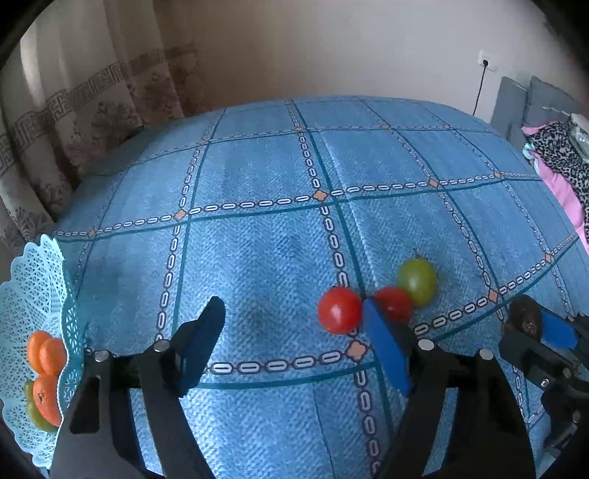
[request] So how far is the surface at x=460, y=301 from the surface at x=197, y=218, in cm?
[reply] 22.0
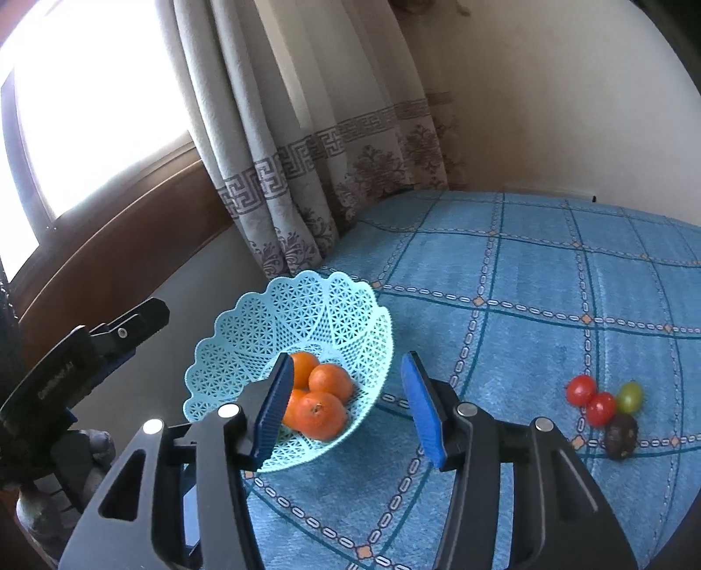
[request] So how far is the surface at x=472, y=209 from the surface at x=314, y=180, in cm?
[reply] 25.7
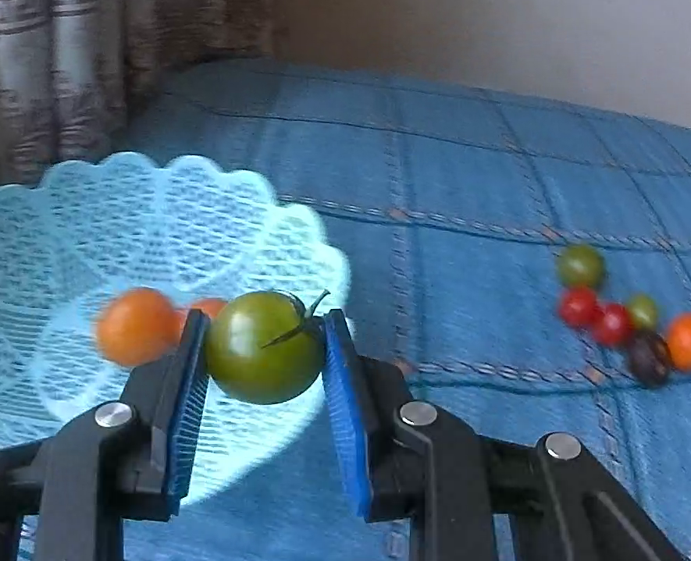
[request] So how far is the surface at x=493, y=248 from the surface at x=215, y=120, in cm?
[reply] 26.2
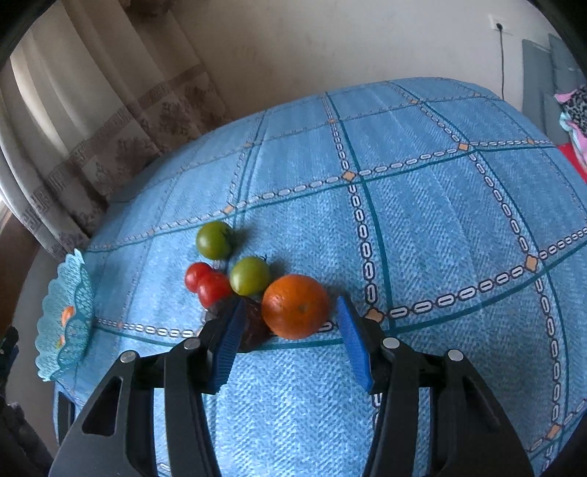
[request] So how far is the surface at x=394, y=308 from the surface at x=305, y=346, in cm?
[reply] 5.9
